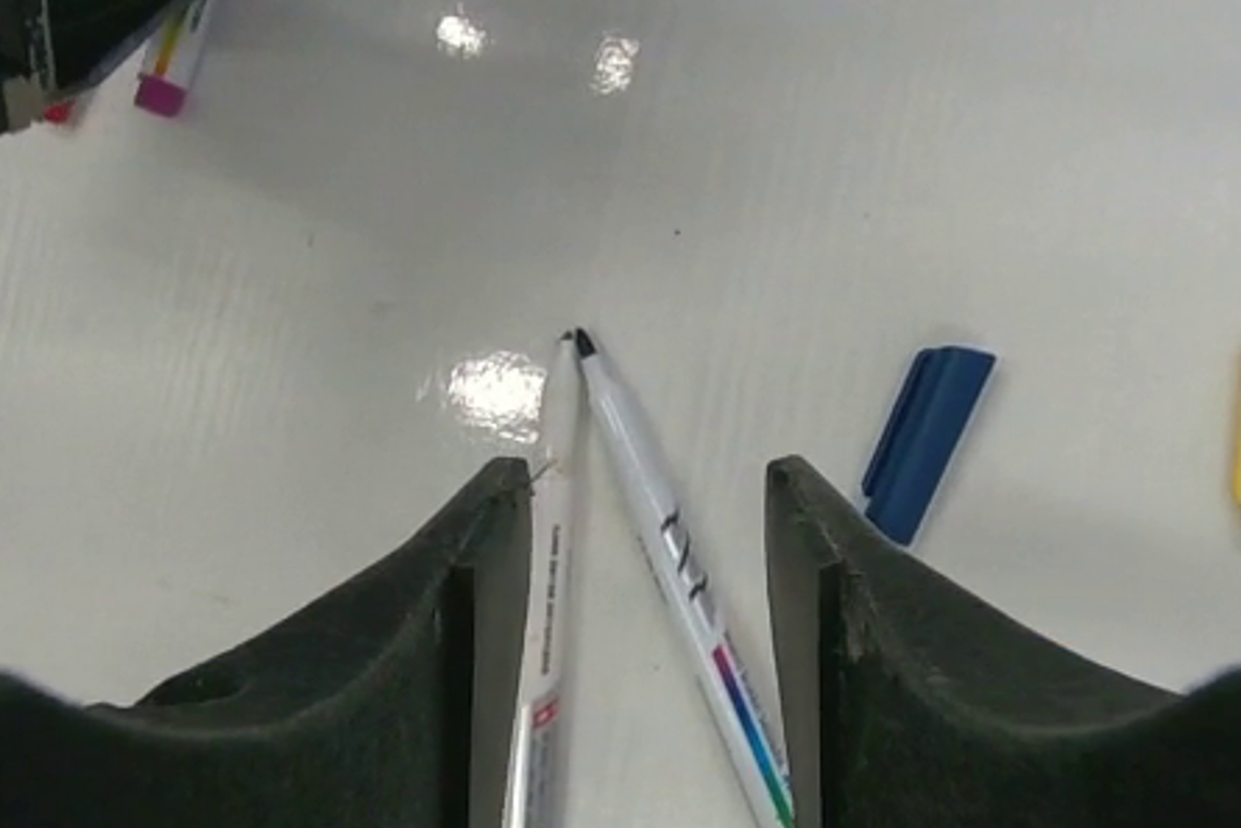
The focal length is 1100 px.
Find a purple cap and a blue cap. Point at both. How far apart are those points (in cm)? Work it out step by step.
Purple cap: pixel (163, 98), depth ≈ 25.0 cm
Blue cap: pixel (949, 377), depth ≈ 21.5 cm
Offset across the image ≈ 18.2 cm
Depth offset = 25.0 - 21.5 = 3.5 cm
Total distance = √(offset across the image² + depth offset²) = √(18.2² + 3.5²) = 18.5 cm
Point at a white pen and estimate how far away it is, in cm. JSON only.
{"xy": [534, 790], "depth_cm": 22.6}
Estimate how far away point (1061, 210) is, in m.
0.222
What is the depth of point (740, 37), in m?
0.235
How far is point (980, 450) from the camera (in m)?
0.221
